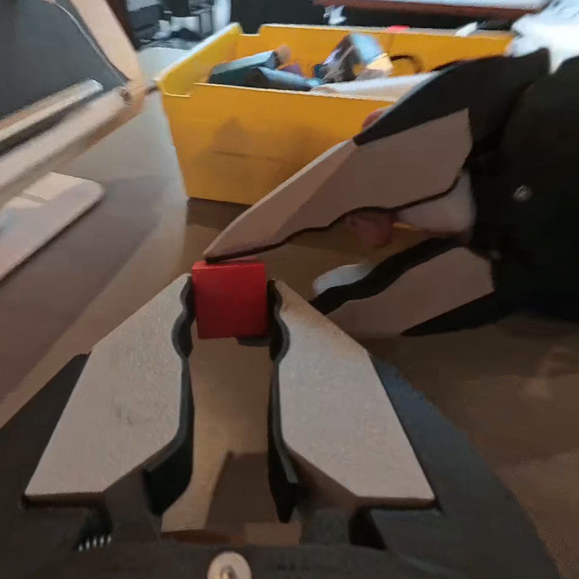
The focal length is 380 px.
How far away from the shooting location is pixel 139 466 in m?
0.062

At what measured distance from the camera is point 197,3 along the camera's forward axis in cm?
334.7

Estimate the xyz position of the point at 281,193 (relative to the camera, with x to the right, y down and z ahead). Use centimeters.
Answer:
(-0.4, -3.3, 13.4)

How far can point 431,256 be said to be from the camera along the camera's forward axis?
0.152 m

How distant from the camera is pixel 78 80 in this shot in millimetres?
270

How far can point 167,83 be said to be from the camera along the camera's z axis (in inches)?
12.02

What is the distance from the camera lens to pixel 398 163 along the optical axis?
13.9 centimetres

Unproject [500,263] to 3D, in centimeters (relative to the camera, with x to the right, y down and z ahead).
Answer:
(8.0, -0.9, 16.2)

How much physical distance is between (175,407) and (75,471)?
22 mm

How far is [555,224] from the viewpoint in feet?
0.522

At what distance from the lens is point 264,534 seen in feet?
0.519

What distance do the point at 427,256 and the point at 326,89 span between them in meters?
0.215

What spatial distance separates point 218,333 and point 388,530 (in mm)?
83

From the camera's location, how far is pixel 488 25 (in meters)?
1.539

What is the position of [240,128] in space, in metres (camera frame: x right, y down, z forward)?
(-0.041, -0.123, 0.297)
